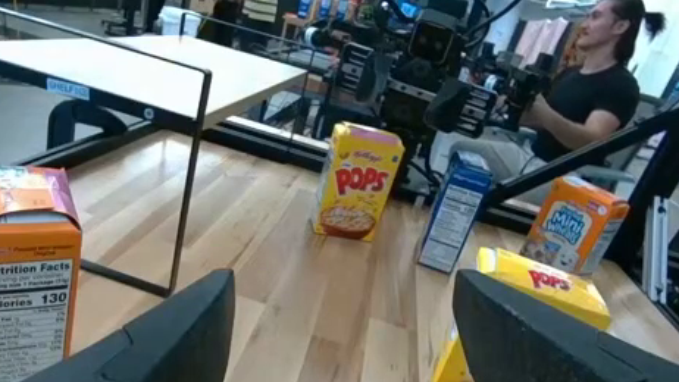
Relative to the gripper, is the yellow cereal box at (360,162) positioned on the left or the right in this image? right
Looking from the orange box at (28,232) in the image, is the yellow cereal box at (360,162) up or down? up
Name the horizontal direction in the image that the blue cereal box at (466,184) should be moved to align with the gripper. left
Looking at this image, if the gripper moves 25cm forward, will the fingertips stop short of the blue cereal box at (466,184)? yes
